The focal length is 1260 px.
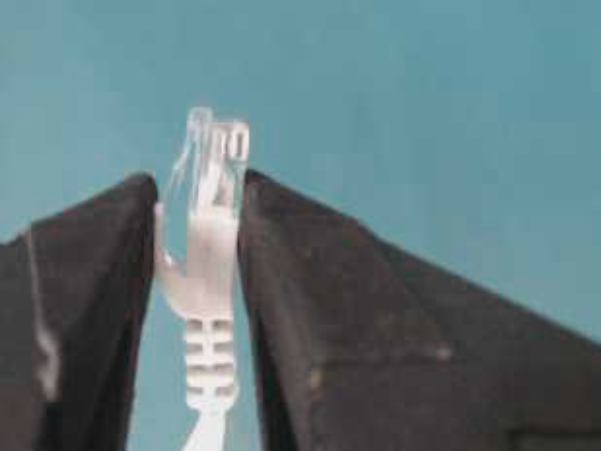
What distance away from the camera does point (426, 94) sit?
0.799ft

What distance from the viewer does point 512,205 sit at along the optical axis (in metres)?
0.25

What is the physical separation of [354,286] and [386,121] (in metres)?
0.14

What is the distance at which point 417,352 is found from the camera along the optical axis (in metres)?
0.10

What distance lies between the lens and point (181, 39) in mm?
233

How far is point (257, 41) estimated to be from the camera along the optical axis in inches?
9.30

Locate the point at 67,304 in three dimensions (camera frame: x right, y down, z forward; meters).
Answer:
(-0.020, 0.007, 0.109)

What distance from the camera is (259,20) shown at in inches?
9.30

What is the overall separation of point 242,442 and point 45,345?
0.14m

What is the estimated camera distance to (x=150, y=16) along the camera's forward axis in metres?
0.23

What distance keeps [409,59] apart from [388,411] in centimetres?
16.2

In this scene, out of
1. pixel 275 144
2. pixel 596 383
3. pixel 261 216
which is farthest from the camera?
pixel 275 144

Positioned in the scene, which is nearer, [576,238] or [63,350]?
[63,350]

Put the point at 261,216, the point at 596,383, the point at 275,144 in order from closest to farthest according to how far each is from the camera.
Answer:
the point at 596,383 → the point at 261,216 → the point at 275,144

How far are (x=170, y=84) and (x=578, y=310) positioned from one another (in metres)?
0.09

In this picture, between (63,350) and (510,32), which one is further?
(510,32)

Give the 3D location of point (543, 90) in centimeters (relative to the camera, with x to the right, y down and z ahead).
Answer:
(4.7, -2.6, 24.8)

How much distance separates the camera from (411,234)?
0.24m

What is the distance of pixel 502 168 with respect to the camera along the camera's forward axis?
247 millimetres

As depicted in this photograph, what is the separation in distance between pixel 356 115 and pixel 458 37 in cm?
2.5

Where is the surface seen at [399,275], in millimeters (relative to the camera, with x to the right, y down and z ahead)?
(9, 4, 113)

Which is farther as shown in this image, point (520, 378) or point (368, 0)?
point (368, 0)
